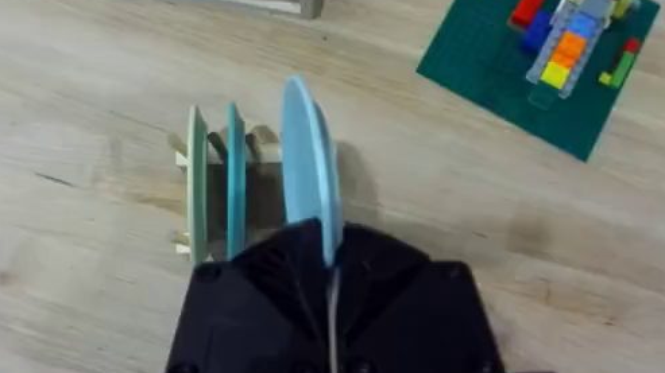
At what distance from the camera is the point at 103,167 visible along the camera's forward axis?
15.51 inches

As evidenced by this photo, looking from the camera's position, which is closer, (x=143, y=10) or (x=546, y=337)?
(x=546, y=337)

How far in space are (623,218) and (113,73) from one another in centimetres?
43.6

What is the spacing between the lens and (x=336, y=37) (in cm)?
42.1

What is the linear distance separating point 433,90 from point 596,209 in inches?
6.52

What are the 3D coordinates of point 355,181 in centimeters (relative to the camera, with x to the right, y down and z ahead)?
(1.9, -0.4, 40.2)

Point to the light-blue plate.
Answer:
[305,167]

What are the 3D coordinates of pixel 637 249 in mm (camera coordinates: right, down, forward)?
(248, 52, 404)

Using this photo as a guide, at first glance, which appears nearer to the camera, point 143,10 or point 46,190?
point 46,190

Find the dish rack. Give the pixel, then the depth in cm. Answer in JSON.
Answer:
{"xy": [261, 154], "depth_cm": 37.8}

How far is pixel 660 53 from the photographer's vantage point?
43.2 cm

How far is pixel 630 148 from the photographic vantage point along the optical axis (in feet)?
1.368

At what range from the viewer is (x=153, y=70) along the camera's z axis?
1.340ft

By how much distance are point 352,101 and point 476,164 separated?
115 millimetres

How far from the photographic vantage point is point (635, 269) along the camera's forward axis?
1.315 feet

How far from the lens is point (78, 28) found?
41.1 cm

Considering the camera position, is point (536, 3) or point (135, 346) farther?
point (536, 3)

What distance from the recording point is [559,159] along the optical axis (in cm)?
41.3

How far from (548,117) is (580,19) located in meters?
0.088
